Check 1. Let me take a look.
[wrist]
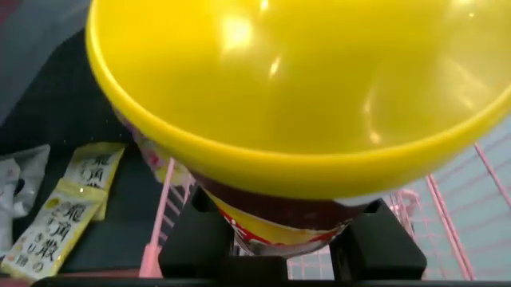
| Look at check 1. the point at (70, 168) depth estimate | 62 centimeters |
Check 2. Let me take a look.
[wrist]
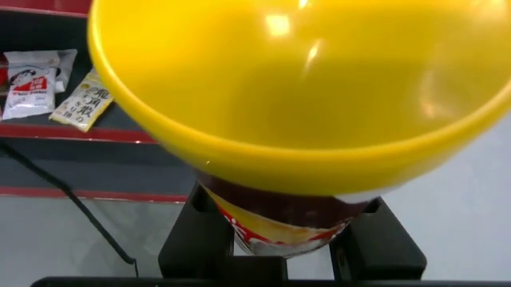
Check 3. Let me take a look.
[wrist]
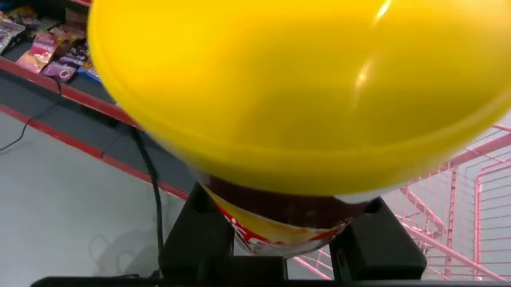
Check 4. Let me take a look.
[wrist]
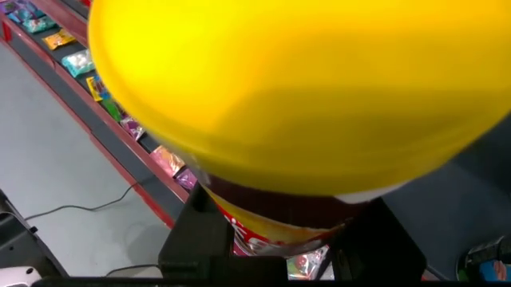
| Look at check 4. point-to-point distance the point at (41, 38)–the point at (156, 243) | 102 centimeters |
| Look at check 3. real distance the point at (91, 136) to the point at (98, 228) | 43 centimeters |
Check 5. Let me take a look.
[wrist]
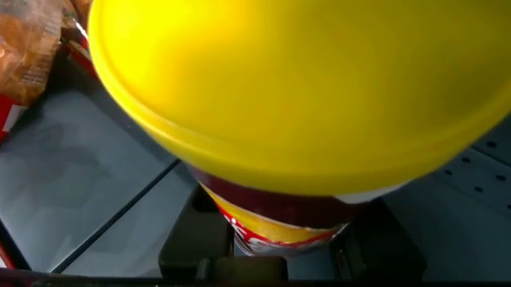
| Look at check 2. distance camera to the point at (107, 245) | 110 centimeters |
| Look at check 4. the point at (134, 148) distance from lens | 84 centimeters |
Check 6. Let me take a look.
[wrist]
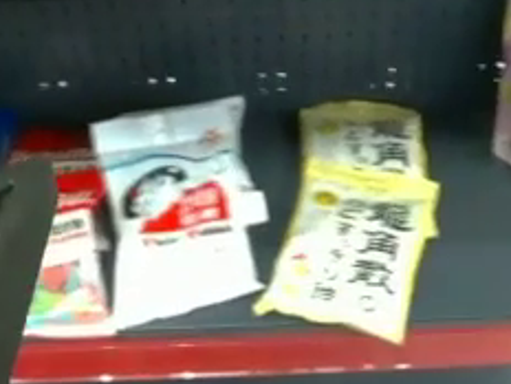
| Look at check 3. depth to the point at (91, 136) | 127 centimeters |
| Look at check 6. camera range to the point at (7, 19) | 77 centimeters |
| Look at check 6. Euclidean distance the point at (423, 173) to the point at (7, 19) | 46 centimeters |
